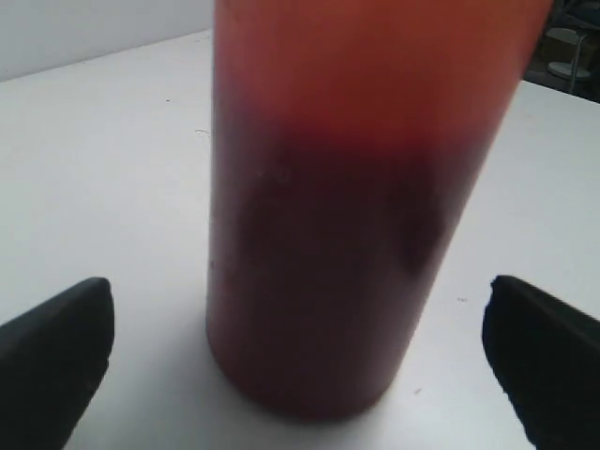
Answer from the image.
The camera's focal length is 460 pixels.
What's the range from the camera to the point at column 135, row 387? 14.2 cm
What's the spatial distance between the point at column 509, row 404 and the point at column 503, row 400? 0.2 cm
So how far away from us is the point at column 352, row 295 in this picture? 11.0 cm
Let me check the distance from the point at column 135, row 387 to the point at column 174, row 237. 6.8 cm
